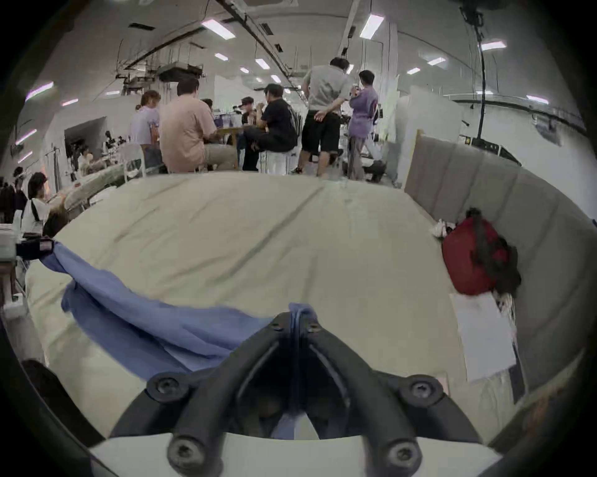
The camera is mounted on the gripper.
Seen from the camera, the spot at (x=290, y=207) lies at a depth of 58.4 cm.
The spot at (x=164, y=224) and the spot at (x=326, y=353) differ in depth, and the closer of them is the spot at (x=326, y=353).
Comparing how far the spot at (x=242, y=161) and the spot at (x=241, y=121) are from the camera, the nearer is the spot at (x=241, y=121).
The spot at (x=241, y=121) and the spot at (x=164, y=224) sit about 164.1 cm from each other.
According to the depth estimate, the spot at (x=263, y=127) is 164.6 cm from the camera.
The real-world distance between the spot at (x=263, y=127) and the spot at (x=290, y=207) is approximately 156.5 cm.
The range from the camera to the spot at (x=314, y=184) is 79.9 cm.
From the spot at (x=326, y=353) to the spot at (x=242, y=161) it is 228.4 cm.
